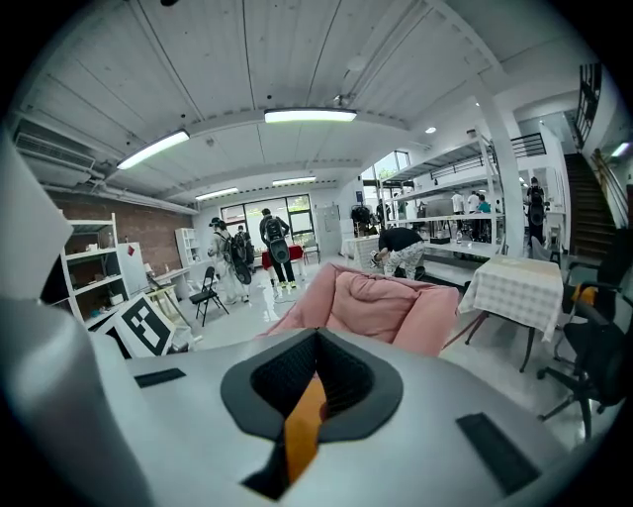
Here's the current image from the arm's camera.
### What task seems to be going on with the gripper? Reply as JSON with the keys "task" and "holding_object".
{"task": "unclear, perhaps moving through or viewing the room", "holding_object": "unclear"}

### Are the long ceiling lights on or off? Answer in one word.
On

### Guess how far the spot at (293, 140) is from the lens. Use meters. Leave out the unit.
2.39

### The pink chair at pixel (386, 306) and the spot at (226, 150): which is further from the camera?
spot at (226, 150)

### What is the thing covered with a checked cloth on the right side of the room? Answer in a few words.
A table

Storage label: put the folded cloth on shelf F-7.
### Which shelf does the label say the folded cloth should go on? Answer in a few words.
Shelf F-7

### The pink chair at pixel (386, 306) to the spot at (293, 140), how far? Use meters. Leave out the unit.
3.10

### Please compare the spot at (188, 228) and the spot at (411, 131) and say which is nearer to the camera.
spot at (411, 131)

